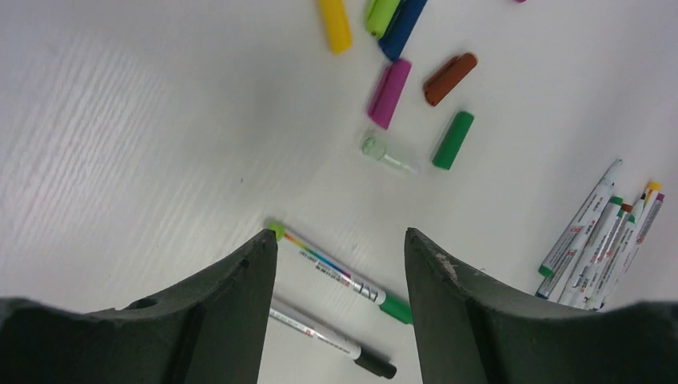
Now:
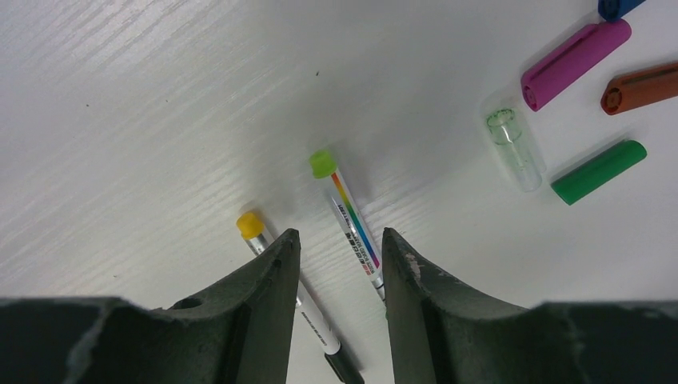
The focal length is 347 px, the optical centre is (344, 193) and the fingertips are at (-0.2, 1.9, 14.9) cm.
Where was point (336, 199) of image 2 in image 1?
[295, 249]
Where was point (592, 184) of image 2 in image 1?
[453, 150]
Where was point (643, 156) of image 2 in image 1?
[472, 118]
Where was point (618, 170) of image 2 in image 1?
[463, 134]
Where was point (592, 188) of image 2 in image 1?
[456, 151]
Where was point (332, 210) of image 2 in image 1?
[297, 256]
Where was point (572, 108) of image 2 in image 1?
[411, 113]
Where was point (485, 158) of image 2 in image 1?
[377, 171]
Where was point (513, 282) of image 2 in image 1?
[450, 236]
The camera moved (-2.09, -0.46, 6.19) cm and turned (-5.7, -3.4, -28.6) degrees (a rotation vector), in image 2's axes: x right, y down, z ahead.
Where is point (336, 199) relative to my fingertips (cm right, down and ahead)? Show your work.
In image 1: (295, 249)
Lens distortion: small
With the camera's turn undone = (295, 249) rotated by (5.7, 3.4, 28.6) degrees = (303, 190)
Parallax in x = 303 - 336 = -33 px
Pixels from centre = 303 - 344 = -41 px
Depth = (focal length * move right - pixels from centre * move ahead) / parallax = (347 * (-2.09) - (-41) * 6.19) / (-33) = (-725.23 - (-253.79)) / (-33) = -471.44 / (-33) = 14.3 cm
Right of the camera = (x - centre x) * depth / focal length = (336 - 344) * 14.3 / 347 = -0.3 cm
Down from the camera = (y - centre y) * depth / focal length = (199 - 193) * 14.3 / 347 = 0.2 cm
Offset = (right, down, depth) - fingertips = (-0.3, 0.2, 14.3) - (-0.2, 1.9, 14.9) = (-0.1, -1.7, -0.6) cm
Would the fingertips close on that exact spot? maybe
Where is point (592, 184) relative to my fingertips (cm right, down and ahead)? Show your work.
In image 1: (453, 150)
Lens distortion: small
With the camera's turn undone = (453, 150) rotated by (5.7, 3.4, 28.6) degrees = (493, 179)
Parallax in x = 493 - 592 = -99 px
Pixels from centre = 493 - 344 = 149 px
Depth = (focal length * move right - pixels from centre * move ahead) / parallax = (347 * (-2.09) - 149 * 6.19) / (-99) = (-725.23 - 922.31) / (-99) = -1647.54 / (-99) = 16.6 cm
Right of the camera: about 12.0 cm
Down from the camera: about -0.4 cm
Offset = (right, down, depth) - fingertips = (12.0, -0.4, 16.6) - (-0.2, 1.9, 14.9) = (12.2, -2.3, 1.7) cm
Would the fingertips close on that exact spot? no
